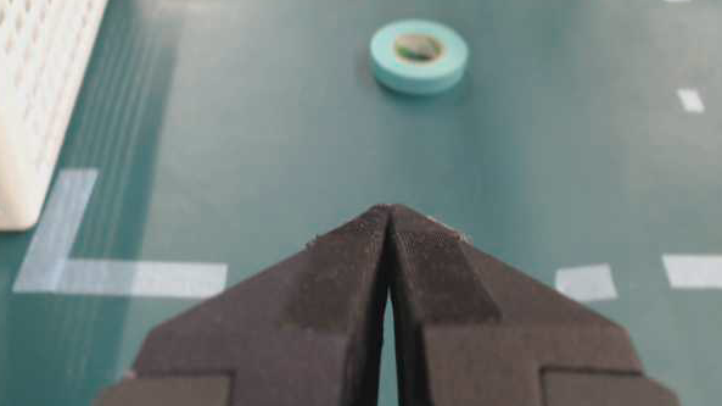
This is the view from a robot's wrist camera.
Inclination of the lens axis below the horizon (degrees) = 47
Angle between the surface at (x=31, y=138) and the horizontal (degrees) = 87
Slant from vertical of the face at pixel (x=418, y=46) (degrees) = 54
